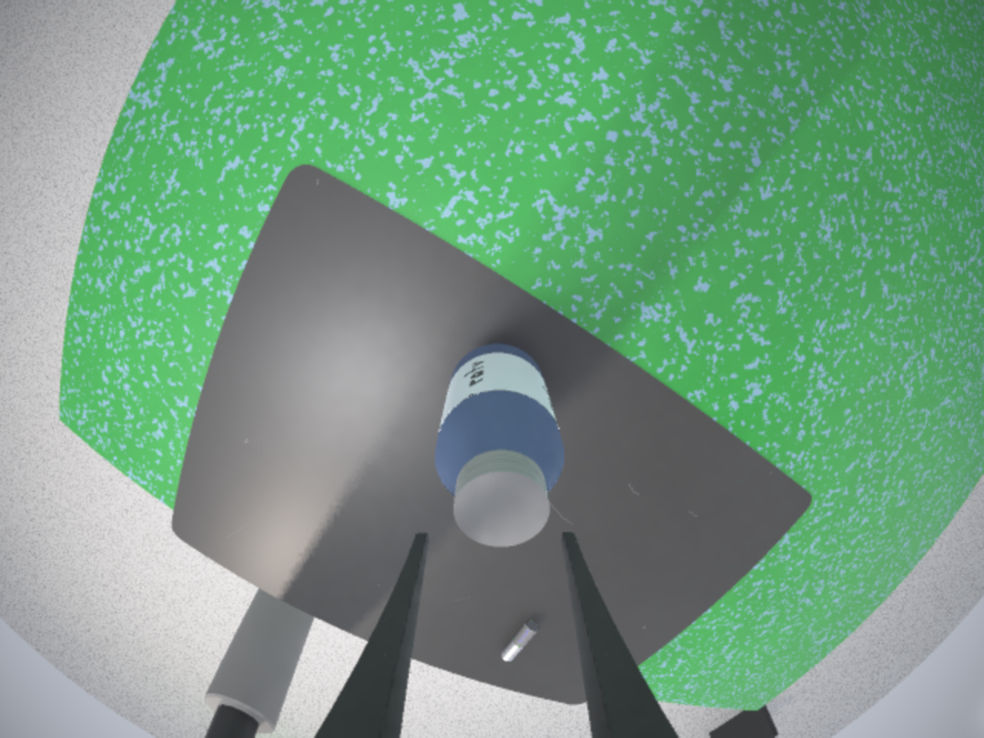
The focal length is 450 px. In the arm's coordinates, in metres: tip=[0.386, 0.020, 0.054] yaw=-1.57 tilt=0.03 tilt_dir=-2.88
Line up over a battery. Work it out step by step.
Battery: at (520, 640)
Spot straight below the gripper: (494, 515)
Error right in the picture: about 0.018 m
Error up in the picture: about -0.177 m
Picture right, in the arm's axes = (cos(yaw), sin(yaw)) = (cos(-1.57), sin(-1.57)) = (0.001, -1.000)
Picture up, in the arm's axes = (-sin(yaw), cos(yaw)) = (1.000, 0.001)
Move = error right * picture right + error up * picture up = 0.018 * (0.001, -1.000) + (-0.177) * (1.000, 0.001) = (-0.177, -0.018) m
Goal = tip + move = (0.386, 0.020) + (-0.177, -0.018) = (0.209, 0.002) m
Length of the move = sqrt((-0.177)^2 + (-0.018)^2) = 0.178 m
Lined up to begin with (within 0.02 m)? 0.178 >= 0.02, so no
